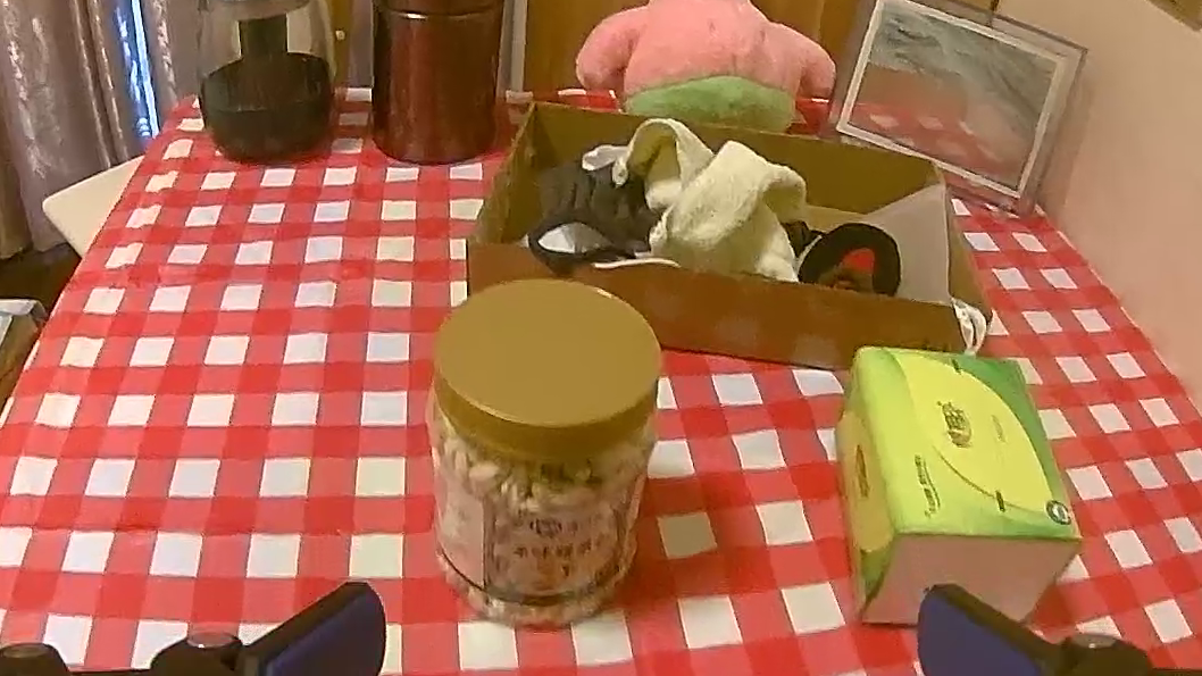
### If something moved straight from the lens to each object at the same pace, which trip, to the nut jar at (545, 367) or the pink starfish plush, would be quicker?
the nut jar

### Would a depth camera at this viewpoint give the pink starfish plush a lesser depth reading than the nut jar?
no

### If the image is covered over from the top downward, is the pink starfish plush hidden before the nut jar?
yes

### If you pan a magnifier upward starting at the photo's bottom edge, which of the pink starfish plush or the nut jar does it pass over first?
the nut jar

